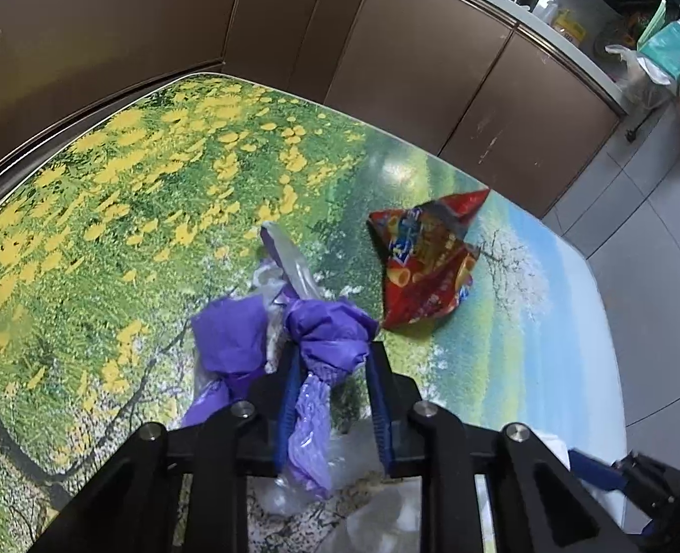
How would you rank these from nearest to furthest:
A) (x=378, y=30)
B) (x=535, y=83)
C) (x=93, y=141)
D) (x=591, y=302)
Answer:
(x=93, y=141)
(x=591, y=302)
(x=535, y=83)
(x=378, y=30)

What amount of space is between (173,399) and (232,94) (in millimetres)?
296

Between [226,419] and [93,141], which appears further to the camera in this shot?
[93,141]

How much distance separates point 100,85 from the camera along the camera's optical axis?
0.228 m

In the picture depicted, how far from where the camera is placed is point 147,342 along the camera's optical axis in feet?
0.397

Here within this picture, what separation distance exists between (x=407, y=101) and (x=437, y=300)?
948mm

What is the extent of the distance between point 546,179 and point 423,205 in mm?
1001

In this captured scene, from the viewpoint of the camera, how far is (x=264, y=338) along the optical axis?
4.29 inches

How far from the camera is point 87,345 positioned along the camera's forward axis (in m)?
0.107

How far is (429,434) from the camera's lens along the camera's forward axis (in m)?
0.070

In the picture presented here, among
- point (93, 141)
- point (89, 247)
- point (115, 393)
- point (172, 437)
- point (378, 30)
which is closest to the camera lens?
point (172, 437)

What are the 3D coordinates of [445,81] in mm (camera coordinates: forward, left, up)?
(788, -332, 600)

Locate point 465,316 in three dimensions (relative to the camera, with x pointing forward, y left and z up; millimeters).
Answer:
(197, -85, -27)

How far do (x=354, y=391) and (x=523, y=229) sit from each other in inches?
11.08

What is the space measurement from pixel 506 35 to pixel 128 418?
3.544ft

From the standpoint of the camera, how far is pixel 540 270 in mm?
270

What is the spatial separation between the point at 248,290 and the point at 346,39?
1000 mm

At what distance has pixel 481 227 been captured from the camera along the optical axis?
27.1 cm

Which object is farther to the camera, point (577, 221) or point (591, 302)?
point (577, 221)

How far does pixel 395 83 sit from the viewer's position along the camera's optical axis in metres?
0.854

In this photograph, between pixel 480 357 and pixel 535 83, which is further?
pixel 535 83

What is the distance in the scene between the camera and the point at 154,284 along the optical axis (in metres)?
0.138

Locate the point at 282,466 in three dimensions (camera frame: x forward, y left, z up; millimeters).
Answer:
(64, 14, -46)
